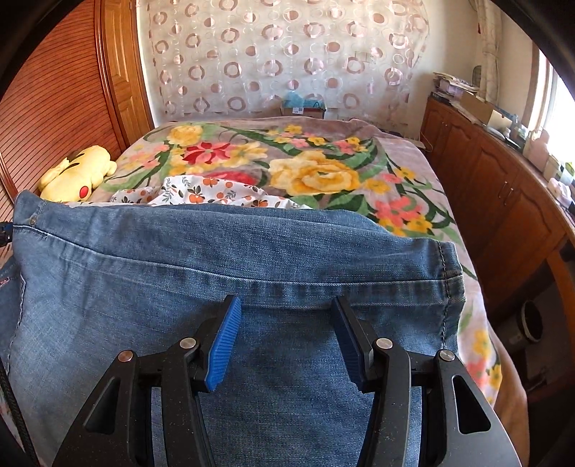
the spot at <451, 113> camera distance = 40.0 in
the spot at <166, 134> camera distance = 34.8 in
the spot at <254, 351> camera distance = 4.3 in
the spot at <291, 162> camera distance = 28.8 in
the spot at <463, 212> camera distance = 41.5 in
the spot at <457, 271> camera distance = 4.6 in
